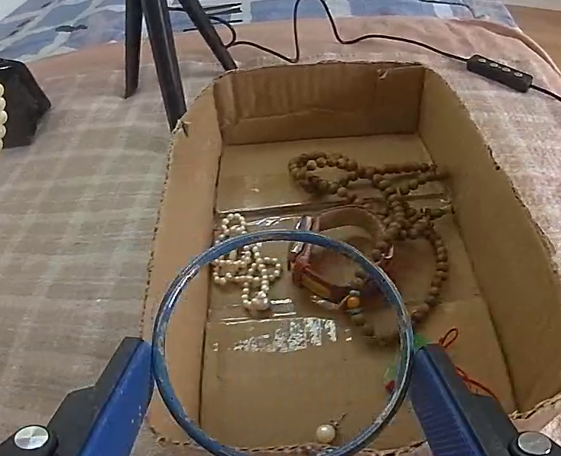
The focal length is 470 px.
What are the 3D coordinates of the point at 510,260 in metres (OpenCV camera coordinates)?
(0.117, 0.017, 0.219)

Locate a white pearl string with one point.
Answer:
[248, 265]

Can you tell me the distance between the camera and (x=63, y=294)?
278 millimetres

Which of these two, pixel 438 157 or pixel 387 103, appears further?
pixel 387 103

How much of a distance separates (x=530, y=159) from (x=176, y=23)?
0.53m

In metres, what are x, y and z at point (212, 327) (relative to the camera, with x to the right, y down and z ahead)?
(-0.036, 0.053, 0.249)

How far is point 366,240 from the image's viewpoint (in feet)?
0.93

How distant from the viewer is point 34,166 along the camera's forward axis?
383 millimetres

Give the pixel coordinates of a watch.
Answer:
(335, 258)

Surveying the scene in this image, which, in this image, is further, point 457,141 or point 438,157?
point 438,157

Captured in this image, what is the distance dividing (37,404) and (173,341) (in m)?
0.10

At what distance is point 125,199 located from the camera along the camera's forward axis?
1.109 feet

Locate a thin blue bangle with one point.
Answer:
(167,304)

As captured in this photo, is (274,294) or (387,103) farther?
(387,103)

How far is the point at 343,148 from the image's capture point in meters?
0.35

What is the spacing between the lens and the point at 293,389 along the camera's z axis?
219 mm

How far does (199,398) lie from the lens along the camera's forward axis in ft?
0.72

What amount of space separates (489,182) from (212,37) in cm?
29.7

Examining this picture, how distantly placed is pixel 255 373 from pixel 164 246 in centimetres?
7.7

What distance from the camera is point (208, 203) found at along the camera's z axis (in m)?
0.30
